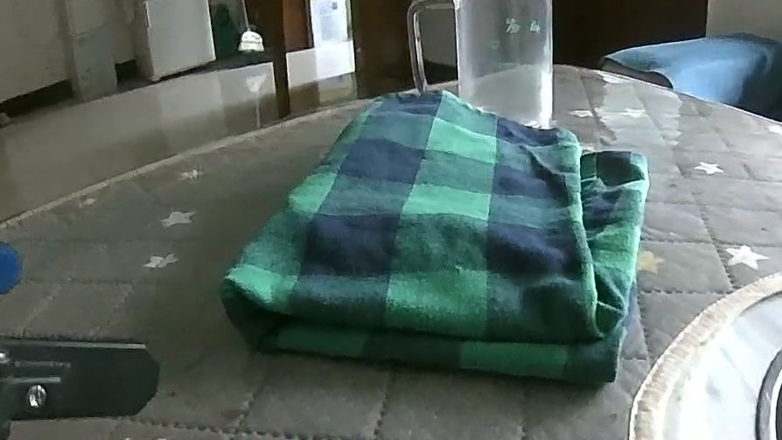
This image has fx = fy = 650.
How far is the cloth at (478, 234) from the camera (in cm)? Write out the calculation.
Real size: about 17.0 cm
Edge pixels: (279, 213), (637, 251)
Apparent size = sqrt((637 - 279)^2 + (251 - 213)^2) = 360 px
Depth = focal length * real size / apparent size = 650 * 17.0 / 360 = 30.7 cm
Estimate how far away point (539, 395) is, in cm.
25.3
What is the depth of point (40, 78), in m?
3.804
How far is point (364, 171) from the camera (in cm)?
34.1
